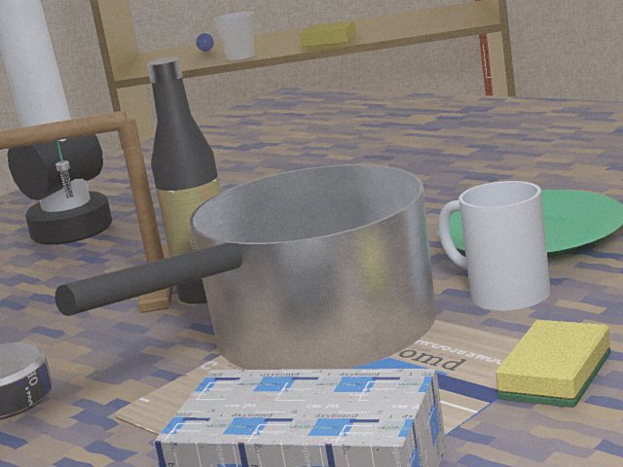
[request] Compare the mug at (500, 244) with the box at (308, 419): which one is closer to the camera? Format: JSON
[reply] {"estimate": "box"}
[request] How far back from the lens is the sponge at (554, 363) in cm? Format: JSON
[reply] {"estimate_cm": 86.7}
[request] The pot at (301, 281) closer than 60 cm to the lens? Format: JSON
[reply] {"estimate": false}
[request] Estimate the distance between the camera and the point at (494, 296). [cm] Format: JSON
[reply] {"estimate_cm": 103.1}
